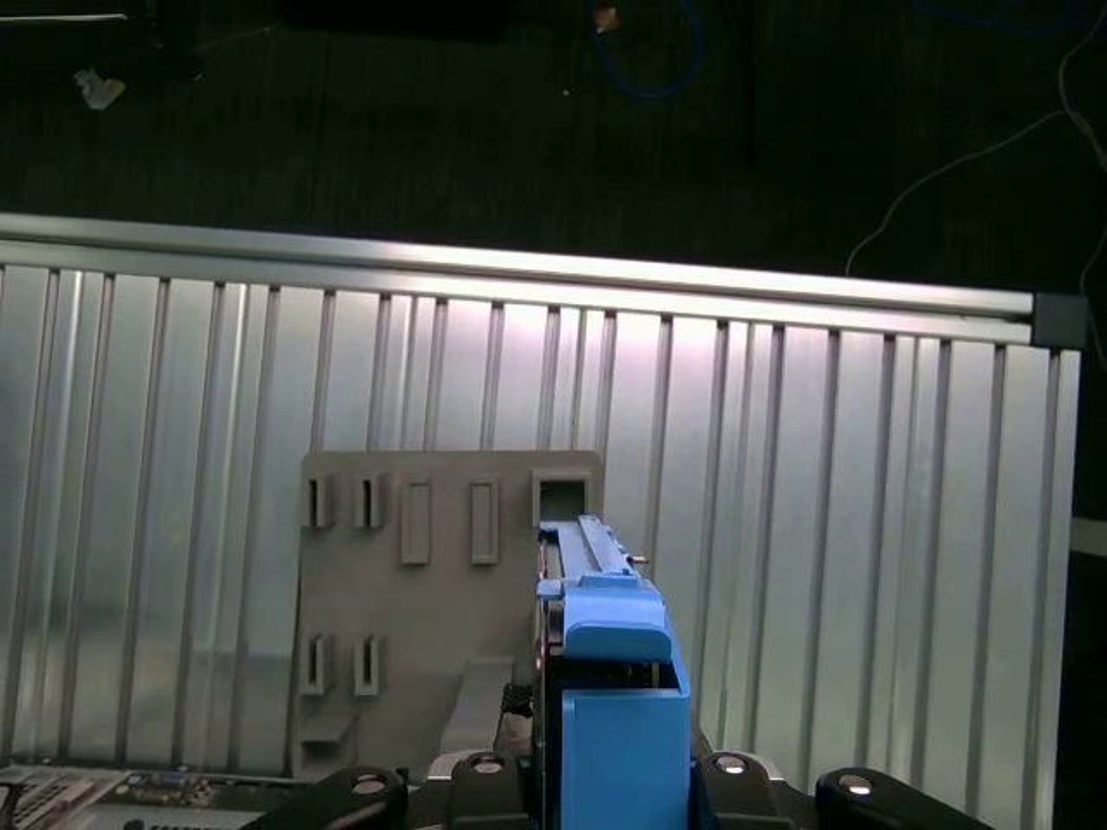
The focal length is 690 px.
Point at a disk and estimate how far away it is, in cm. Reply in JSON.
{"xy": [611, 708], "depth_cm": 10.5}
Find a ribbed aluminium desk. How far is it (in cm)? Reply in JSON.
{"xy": [831, 521], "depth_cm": 47.6}
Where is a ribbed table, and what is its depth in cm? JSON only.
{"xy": [865, 521], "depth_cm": 47.6}
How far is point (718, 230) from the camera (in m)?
1.310
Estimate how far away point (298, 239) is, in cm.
48.0
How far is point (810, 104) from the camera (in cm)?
132.0
